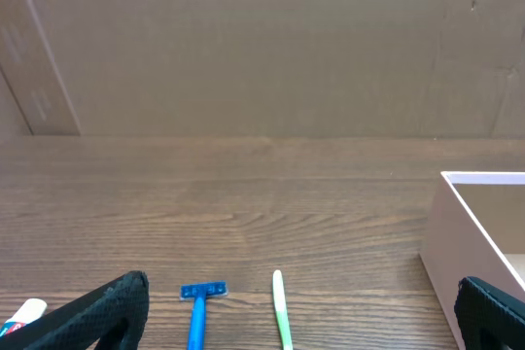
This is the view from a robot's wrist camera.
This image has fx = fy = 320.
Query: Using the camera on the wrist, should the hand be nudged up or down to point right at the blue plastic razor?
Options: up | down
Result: down
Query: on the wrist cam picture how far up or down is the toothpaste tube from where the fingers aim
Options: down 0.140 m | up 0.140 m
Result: down 0.140 m
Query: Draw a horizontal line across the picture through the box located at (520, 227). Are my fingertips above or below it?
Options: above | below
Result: below
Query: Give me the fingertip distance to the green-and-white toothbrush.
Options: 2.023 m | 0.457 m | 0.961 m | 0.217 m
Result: 0.217 m
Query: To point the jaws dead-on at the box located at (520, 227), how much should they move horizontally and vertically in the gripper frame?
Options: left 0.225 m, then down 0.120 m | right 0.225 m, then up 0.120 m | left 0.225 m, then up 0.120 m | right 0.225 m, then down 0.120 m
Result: right 0.225 m, then down 0.120 m
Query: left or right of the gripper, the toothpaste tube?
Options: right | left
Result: left
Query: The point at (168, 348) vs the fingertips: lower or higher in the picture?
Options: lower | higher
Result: lower
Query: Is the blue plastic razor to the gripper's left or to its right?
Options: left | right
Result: left
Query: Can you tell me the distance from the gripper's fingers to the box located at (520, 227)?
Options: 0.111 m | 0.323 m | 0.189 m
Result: 0.323 m
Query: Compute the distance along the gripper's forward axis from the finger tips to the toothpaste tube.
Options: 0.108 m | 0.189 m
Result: 0.108 m
